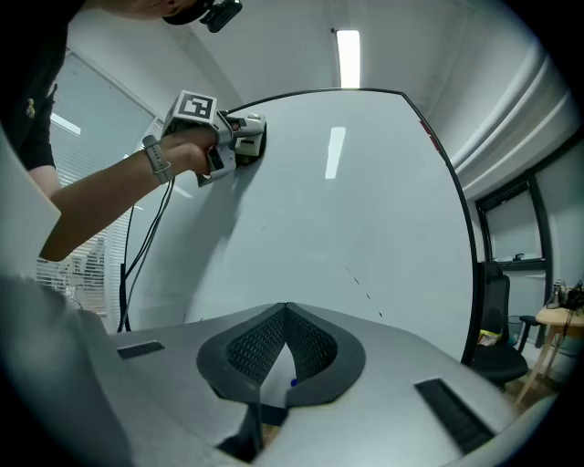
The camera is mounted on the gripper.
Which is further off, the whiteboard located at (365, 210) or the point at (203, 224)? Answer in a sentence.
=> Of the whiteboard located at (365, 210) and the point at (203, 224), the camera is farther from the point at (203, 224).
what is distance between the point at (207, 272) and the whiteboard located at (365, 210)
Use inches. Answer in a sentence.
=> The point at (207, 272) and the whiteboard located at (365, 210) sit about 14.3 in from each other.
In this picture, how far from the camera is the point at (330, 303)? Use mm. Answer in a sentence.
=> Seen from the camera, the point at (330, 303) lies at a depth of 226 mm.
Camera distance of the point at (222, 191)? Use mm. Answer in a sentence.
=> From the lens, the point at (222, 191) is about 316 mm away.
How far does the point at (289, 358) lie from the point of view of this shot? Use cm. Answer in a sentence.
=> The point at (289, 358) lies at roughly 21.3 cm from the camera.
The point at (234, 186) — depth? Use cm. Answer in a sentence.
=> Along the camera's viewing axis, the point at (234, 186) is 31.2 cm out.
